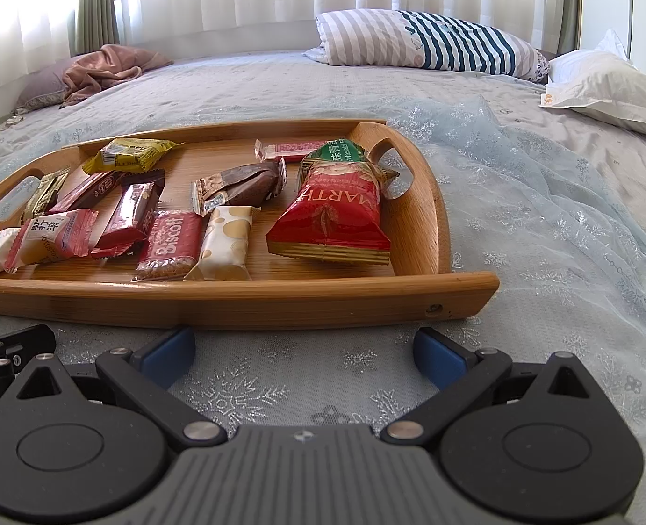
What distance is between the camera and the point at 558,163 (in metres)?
0.293

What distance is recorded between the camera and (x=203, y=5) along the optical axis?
1.205 metres

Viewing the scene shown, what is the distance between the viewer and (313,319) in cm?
15.0

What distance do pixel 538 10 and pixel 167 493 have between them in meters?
1.961

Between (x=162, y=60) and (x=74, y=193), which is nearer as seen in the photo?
(x=74, y=193)

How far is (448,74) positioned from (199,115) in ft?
2.687

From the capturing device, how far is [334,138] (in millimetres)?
335

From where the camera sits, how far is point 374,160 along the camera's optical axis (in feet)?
0.919

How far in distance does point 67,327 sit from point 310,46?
1.578m

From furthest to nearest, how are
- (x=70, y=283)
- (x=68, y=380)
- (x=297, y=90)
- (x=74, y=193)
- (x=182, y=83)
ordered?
(x=182, y=83), (x=297, y=90), (x=74, y=193), (x=70, y=283), (x=68, y=380)

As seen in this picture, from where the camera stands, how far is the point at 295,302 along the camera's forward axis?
0.142 meters

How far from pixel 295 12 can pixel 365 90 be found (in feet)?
3.357

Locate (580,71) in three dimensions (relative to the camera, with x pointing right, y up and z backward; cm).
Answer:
(74.6, 52.8, -68.0)

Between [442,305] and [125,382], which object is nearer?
[125,382]

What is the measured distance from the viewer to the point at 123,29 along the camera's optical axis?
1.203m

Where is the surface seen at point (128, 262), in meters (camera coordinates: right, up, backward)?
(-0.113, -0.001, -0.182)

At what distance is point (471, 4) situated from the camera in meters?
1.173
